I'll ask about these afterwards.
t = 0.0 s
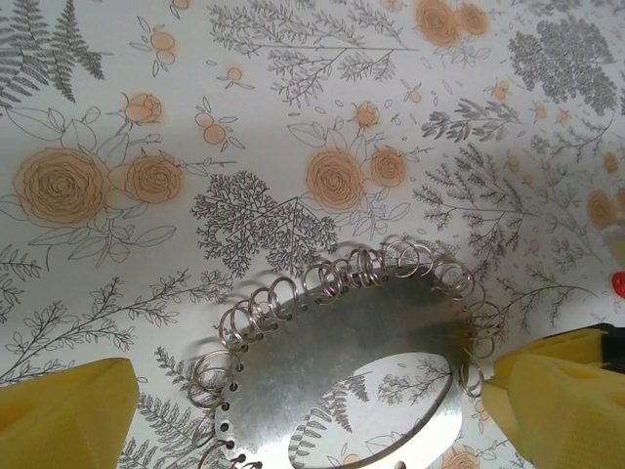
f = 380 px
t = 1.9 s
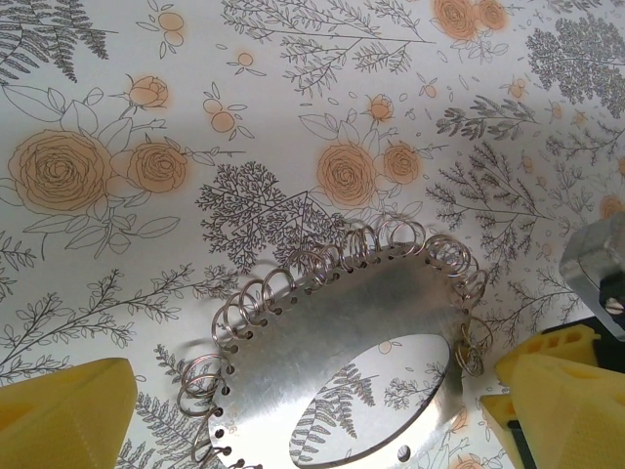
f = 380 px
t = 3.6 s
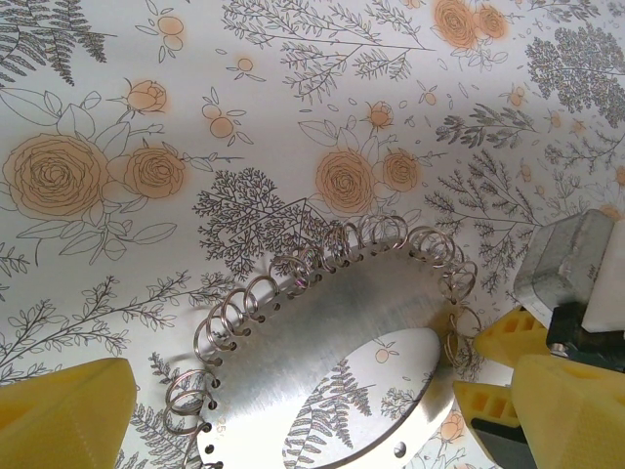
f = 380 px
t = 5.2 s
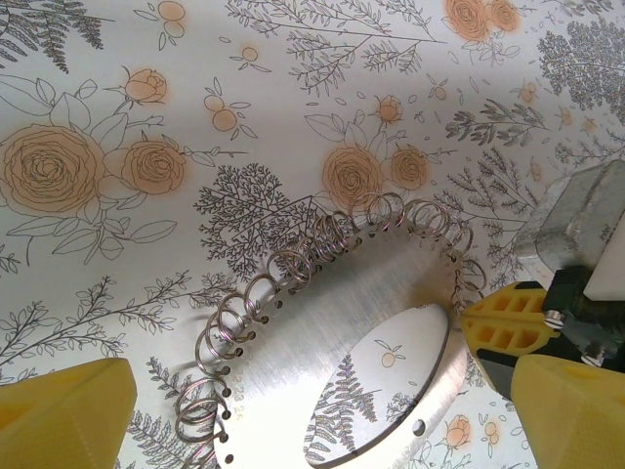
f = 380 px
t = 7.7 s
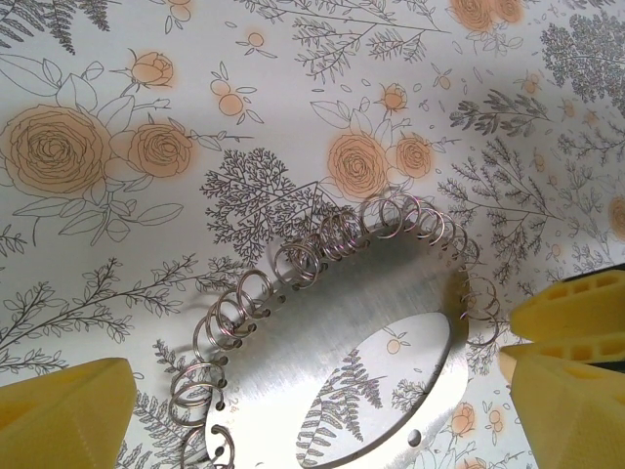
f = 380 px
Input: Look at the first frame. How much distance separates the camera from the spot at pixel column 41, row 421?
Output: Along the camera's viewing axis, the spot at pixel column 41, row 421 is 64 mm out.
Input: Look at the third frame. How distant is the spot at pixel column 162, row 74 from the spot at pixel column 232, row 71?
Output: The distance from the spot at pixel column 232, row 71 to the spot at pixel column 162, row 74 is 38 mm.
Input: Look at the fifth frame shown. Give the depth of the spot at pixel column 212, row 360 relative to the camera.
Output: From the lens, the spot at pixel column 212, row 360 is about 172 mm away.
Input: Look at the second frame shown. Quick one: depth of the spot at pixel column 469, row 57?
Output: The distance from the camera to the spot at pixel column 469, row 57 is 291 mm.
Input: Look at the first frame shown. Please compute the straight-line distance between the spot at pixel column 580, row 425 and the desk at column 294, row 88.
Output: Taking depth into account, the spot at pixel column 580, row 425 and the desk at column 294, row 88 are 225 mm apart.
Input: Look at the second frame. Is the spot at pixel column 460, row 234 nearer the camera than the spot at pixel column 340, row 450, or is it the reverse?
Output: The nearer to the camera, of the spot at pixel column 460, row 234 and the spot at pixel column 340, row 450, is the spot at pixel column 340, row 450.
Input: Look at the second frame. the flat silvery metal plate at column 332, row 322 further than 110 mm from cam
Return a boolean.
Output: true
